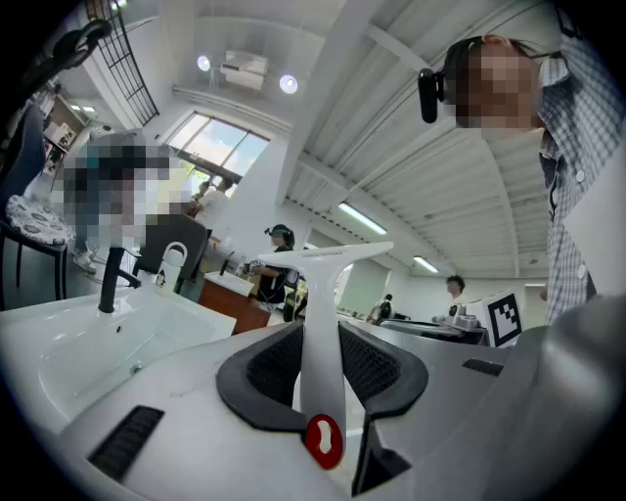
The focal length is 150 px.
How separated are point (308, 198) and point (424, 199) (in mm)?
2570

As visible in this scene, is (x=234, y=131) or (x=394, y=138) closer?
(x=394, y=138)

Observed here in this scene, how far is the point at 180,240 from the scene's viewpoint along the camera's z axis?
0.73 metres

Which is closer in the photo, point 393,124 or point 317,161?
point 393,124

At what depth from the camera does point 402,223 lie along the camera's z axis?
2.83 meters

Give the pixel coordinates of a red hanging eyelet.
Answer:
(323, 441)

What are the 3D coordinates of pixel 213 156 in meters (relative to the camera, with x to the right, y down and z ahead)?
(-3.178, -2.840, 3.558)

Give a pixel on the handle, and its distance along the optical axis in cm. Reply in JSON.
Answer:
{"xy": [321, 293], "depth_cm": 10.7}

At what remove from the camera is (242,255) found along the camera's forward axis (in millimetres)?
3151

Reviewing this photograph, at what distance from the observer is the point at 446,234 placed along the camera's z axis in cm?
262.3

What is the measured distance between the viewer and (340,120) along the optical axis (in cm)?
148.7

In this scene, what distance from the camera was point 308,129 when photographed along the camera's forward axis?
1569 mm

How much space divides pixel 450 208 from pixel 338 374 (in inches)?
119.51

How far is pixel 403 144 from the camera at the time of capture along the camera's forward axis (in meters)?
1.46

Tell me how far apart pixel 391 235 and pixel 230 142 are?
5.67 metres

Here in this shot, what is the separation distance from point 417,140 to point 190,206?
3246mm

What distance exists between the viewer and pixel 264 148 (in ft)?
12.65

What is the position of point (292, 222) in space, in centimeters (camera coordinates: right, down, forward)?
(-68.1, -72.3, 402.8)

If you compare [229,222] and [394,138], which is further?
[229,222]
